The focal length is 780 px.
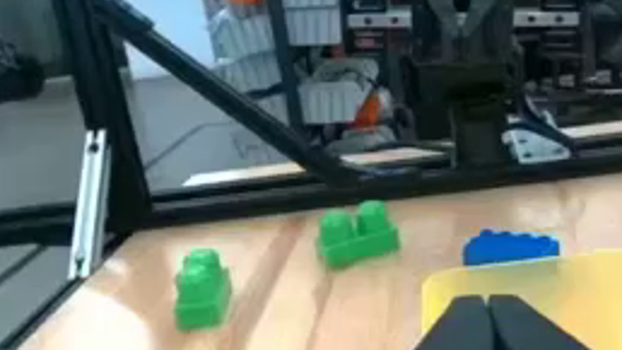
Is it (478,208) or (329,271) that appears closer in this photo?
(329,271)

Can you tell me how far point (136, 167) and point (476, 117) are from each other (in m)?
0.338

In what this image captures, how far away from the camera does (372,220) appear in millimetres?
628

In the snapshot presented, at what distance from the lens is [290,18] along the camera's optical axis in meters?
2.685

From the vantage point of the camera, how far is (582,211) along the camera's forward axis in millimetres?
636

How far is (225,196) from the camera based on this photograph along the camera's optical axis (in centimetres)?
80.5

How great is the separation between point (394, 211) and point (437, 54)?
0.683ft

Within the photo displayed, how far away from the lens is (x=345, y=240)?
24.49 inches

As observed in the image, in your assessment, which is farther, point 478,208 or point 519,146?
point 519,146

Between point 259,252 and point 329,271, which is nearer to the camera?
point 329,271

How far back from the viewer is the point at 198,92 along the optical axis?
0.759 meters

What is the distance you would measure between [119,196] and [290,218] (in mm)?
174

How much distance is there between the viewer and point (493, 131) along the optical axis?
726mm

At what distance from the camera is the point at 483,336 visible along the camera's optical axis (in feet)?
0.287

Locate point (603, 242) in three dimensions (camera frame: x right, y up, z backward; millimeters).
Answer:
(223, -51, -570)

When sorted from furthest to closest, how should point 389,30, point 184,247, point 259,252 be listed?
point 184,247 → point 259,252 → point 389,30

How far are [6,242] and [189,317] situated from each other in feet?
1.201

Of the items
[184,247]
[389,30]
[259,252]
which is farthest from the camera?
[184,247]

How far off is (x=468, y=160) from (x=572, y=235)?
0.165m

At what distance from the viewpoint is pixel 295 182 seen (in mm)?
805

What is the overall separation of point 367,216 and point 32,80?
0.549 meters

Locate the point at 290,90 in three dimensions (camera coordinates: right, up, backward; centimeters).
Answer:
(-6.0, 29.0, -272.9)

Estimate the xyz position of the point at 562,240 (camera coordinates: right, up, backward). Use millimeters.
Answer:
(197, -51, -590)
